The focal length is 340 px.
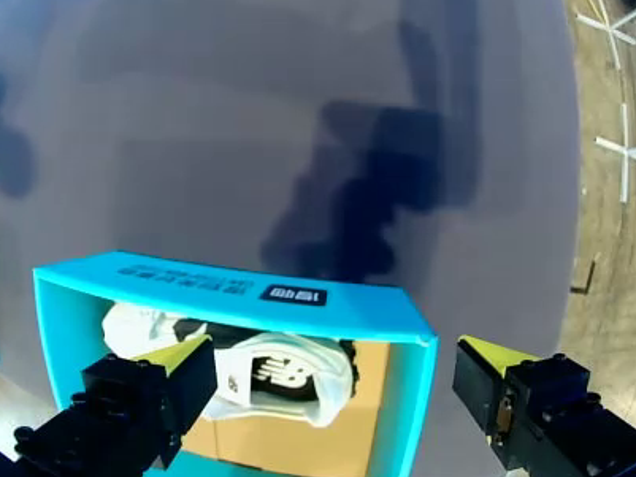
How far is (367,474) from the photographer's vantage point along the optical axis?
372 mm

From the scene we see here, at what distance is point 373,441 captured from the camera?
375 millimetres

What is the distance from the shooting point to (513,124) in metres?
0.333

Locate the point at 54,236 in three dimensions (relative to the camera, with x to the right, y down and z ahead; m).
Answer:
(-0.398, 0.006, 0.391)

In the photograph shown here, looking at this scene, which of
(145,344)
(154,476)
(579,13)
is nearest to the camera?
(145,344)

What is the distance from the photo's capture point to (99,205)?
380 mm

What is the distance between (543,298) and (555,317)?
40 mm

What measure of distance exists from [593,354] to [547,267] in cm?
137.3

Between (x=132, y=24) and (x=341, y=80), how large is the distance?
0.322m

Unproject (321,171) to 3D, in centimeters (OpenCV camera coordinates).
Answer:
(0.3, -7.1, 35.5)

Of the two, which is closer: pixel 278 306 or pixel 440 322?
pixel 278 306

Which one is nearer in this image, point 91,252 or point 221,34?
point 221,34

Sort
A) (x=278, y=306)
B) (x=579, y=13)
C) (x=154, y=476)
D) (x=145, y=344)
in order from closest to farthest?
(x=278, y=306)
(x=145, y=344)
(x=154, y=476)
(x=579, y=13)

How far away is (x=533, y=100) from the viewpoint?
327 mm

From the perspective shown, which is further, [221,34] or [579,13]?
[579,13]

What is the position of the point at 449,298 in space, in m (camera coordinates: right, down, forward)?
(0.148, 0.070, 0.357)

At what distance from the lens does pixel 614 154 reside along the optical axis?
3.351 feet

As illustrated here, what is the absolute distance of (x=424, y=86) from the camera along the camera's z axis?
33.7 cm

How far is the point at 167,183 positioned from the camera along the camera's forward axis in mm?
369

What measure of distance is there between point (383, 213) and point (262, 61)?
22.4 cm

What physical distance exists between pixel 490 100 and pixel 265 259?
32.0 cm

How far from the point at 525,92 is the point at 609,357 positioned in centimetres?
162.5

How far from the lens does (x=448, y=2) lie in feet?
1.056
